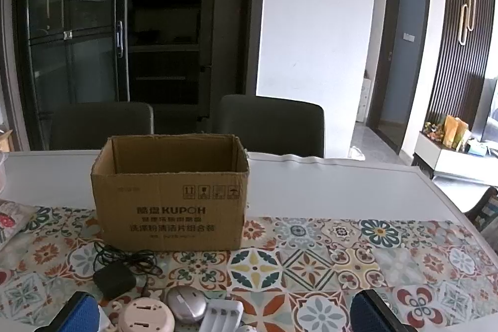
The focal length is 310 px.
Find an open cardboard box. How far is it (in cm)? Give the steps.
Position in the image: (170, 202)
Edge pixels: (92, 194), (247, 192)
Size in pixels = √((247 - 92)² + (194 - 192)²) = 155 px
Real size ≈ 22.7 cm
Depth = focal length × real size / size in pixels = 310 × 22.7 / 155 = 45.4 cm
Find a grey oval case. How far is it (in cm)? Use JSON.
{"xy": [186, 302], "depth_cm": 38.6}
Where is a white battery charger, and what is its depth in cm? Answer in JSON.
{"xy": [219, 323], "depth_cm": 38.1}
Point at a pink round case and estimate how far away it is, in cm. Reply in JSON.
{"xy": [147, 321], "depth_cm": 35.3}
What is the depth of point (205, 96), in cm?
177.4
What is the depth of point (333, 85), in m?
1.52
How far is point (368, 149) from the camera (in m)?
2.92
